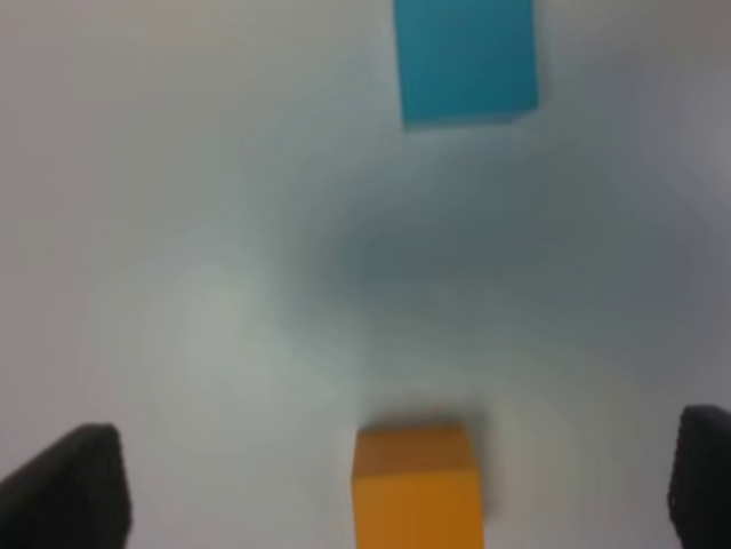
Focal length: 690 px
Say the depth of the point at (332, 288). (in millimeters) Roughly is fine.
241 millimeters
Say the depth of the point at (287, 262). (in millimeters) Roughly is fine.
241 millimeters
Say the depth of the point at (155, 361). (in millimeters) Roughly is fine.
243 millimeters
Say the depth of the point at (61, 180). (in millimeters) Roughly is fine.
240 millimeters
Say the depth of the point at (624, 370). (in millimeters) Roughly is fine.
242 millimeters
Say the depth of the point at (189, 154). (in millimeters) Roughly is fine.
239 millimeters
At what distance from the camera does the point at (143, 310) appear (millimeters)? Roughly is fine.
242 millimeters
